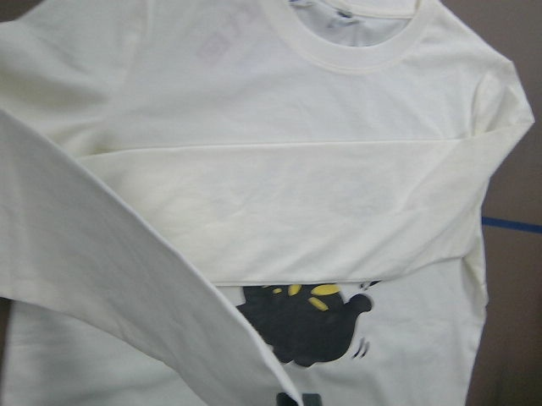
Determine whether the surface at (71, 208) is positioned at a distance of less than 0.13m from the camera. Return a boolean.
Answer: False
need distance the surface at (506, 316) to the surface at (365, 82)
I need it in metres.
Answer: 0.336m
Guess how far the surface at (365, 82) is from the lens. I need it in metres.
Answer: 0.399m
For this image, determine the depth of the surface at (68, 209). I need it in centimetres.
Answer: 22.1cm
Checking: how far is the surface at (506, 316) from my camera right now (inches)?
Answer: 19.0in
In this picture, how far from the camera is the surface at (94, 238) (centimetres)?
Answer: 21.7cm
